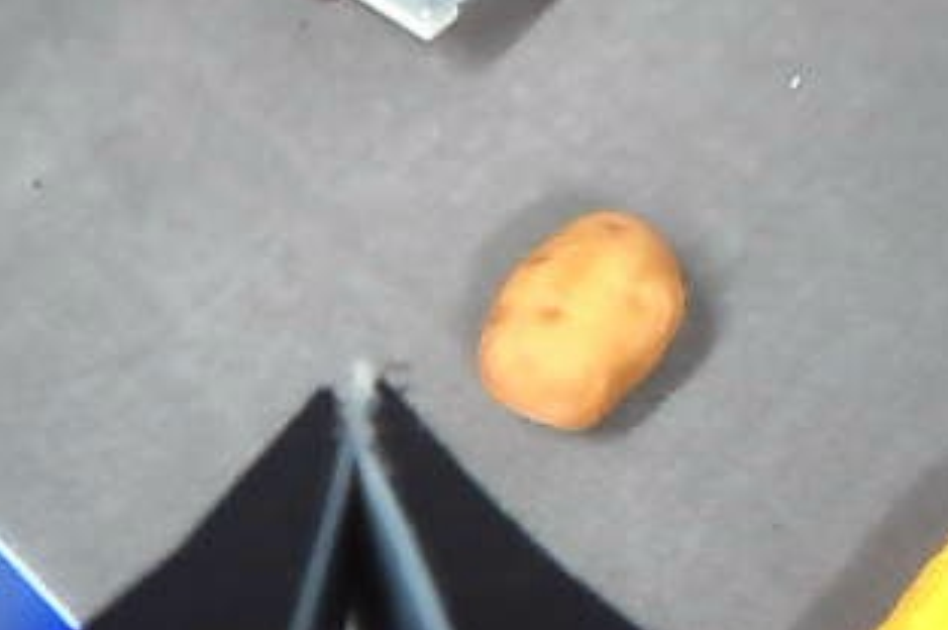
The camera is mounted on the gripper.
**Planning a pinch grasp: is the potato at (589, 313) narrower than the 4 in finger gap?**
Yep.

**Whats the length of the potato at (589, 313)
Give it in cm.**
8.5 cm or so.

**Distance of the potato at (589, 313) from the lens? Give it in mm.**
489 mm from the camera.

